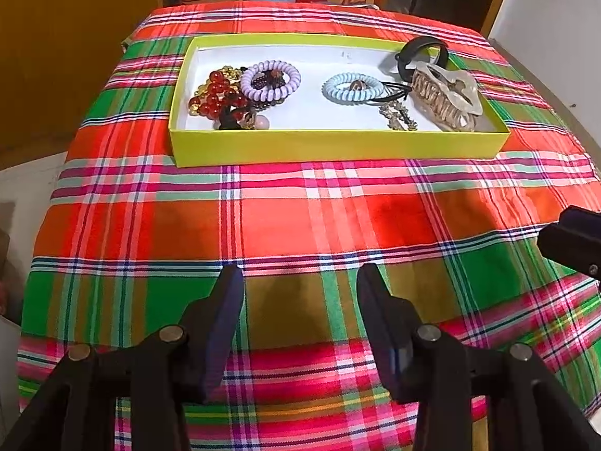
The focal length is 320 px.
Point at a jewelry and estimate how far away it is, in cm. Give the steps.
Pixel: (345, 88)
Opposite edges: (322, 86), (384, 89)
Size in pixels = sqrt((384 - 322)^2 + (89 - 86)^2) = 62 px
Actual size: about 5.7 cm
Depth = focal length * actual size / size in pixels = 320 * 5.7 / 62 = 29.4 cm
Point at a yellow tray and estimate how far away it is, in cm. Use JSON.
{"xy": [319, 58], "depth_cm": 32.2}
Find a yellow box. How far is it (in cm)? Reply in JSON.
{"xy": [194, 147], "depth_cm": 20.2}
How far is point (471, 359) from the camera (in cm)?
6.7
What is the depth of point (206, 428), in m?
0.118
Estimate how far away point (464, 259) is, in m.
0.195
